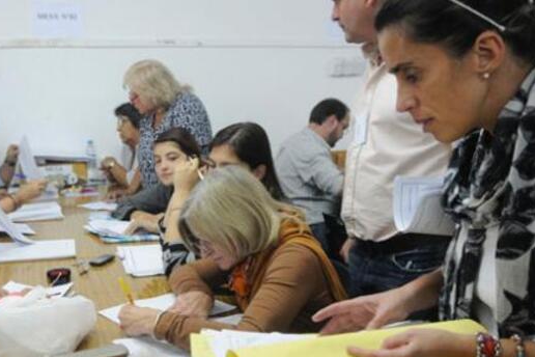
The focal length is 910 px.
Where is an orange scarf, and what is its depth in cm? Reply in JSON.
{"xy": [261, 259], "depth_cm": 189.5}
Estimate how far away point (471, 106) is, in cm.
131.0
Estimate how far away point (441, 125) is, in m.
1.355
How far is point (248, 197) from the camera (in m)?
1.895
